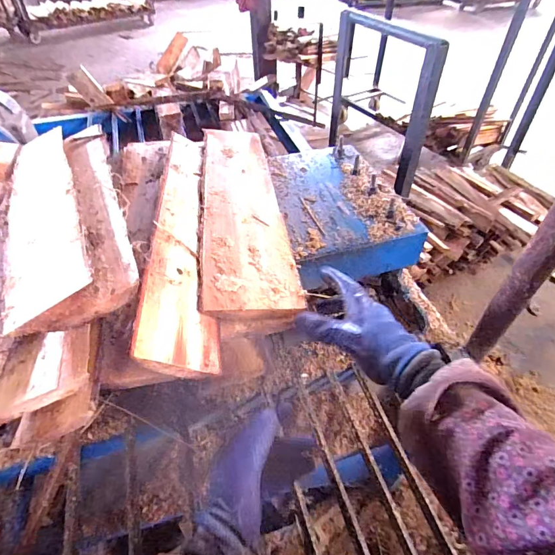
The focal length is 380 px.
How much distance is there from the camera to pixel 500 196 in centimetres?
182.7

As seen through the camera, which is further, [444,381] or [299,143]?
[299,143]

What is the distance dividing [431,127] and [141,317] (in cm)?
265.4

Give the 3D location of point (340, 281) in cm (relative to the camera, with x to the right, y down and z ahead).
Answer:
(8.0, 0.5, 48.0)

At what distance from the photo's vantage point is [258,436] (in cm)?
40.5

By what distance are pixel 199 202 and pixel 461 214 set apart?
50.13 inches

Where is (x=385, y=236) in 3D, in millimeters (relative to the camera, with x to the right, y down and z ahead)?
(178, -68, 630)

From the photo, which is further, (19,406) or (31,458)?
(31,458)

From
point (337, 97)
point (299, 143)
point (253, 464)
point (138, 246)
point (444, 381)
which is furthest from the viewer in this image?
point (337, 97)

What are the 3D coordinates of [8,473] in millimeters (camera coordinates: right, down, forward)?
(-370, 268, 526)

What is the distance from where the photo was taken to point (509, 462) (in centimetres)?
30.6

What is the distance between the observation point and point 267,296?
48.7cm

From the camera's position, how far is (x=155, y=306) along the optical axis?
430mm

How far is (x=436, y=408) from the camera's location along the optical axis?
355 millimetres

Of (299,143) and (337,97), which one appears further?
(337,97)

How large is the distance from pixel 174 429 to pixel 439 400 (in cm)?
38.0

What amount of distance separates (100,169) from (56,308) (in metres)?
0.294

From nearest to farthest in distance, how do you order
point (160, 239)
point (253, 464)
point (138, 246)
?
point (253, 464) → point (138, 246) → point (160, 239)

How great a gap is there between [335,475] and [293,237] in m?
0.355

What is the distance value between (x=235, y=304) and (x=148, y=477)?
13.33 inches

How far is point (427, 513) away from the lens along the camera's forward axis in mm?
489

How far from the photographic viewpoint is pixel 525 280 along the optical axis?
0.453 meters

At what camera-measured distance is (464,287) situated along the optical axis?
1800 mm
